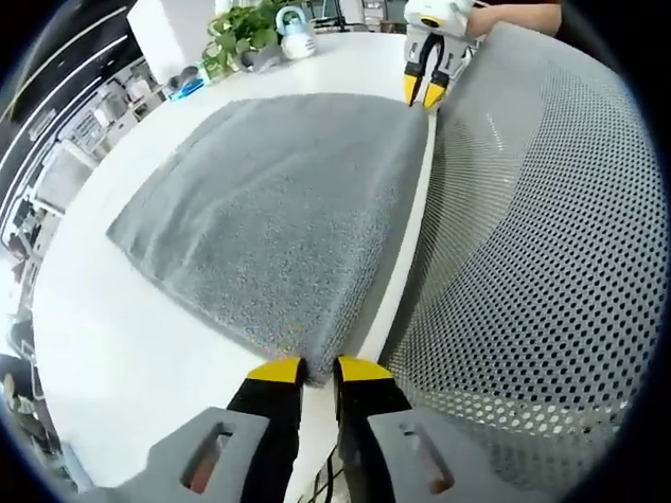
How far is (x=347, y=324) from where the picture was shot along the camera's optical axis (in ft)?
0.401

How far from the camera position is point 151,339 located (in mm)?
134

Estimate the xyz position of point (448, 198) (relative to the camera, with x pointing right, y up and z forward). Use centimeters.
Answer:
(9.7, 4.5, 17.1)

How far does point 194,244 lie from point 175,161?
0.210 m

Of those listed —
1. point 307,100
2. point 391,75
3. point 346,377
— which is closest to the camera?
point 346,377

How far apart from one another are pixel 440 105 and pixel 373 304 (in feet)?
1.072

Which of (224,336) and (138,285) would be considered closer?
(224,336)

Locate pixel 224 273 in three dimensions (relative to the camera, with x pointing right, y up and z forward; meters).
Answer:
(-0.082, -0.016, 0.151)

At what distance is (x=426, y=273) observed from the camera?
147 mm

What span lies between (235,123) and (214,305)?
0.287 meters

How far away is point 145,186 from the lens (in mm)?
246

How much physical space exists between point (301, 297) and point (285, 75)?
0.536 m

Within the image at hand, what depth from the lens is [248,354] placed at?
12.6 cm

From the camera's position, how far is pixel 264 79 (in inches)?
16.41

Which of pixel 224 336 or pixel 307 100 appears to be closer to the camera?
pixel 224 336

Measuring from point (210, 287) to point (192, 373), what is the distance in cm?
6.8

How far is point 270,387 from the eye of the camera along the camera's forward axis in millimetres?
74

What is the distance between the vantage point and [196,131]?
0.303m

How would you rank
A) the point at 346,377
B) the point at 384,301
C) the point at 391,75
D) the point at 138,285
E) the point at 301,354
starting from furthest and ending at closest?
the point at 391,75, the point at 138,285, the point at 384,301, the point at 301,354, the point at 346,377

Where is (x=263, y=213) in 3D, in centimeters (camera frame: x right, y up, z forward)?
(-5.8, 3.1, 17.5)

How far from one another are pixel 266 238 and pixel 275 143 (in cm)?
13.3

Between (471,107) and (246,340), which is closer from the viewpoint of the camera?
(246,340)

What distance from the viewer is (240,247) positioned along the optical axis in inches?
6.33
